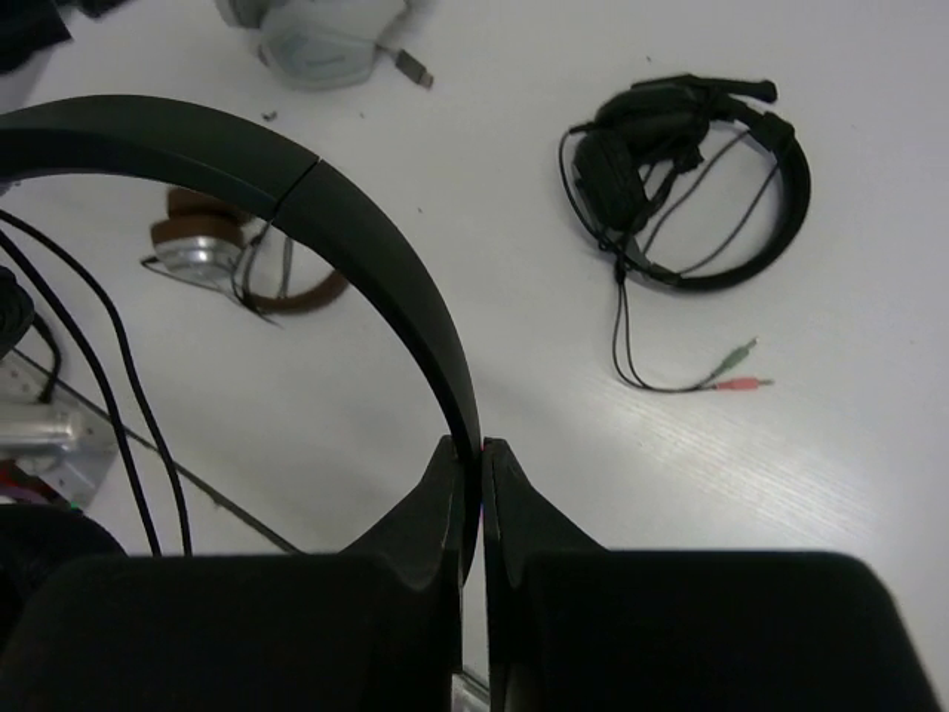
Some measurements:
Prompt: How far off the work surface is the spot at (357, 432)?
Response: approximately 0.0 inches

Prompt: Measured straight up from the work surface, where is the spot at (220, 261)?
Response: approximately 1.4 inches

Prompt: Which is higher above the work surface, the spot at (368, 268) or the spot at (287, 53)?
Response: the spot at (368, 268)

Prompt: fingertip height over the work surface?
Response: approximately 14.3 inches

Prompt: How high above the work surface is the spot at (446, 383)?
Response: approximately 15.7 inches

